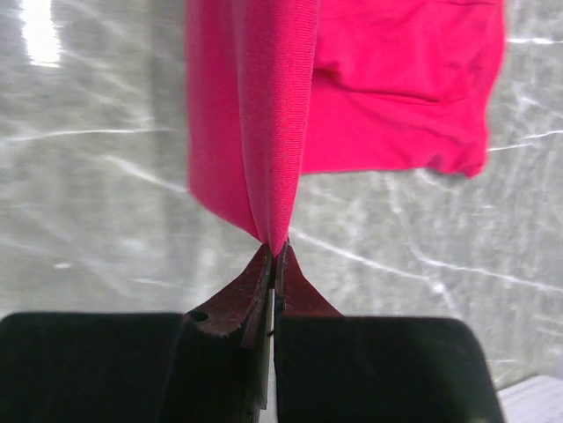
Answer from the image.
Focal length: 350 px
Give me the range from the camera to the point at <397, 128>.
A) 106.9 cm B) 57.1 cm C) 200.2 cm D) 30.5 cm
D
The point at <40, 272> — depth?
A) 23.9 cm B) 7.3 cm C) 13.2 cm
A
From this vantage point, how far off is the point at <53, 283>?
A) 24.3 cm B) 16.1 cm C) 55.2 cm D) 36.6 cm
A
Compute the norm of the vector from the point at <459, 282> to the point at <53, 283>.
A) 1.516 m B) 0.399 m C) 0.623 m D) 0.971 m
B
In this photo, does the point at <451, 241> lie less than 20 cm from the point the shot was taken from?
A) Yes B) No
B
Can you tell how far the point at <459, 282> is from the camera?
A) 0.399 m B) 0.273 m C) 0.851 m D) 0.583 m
A
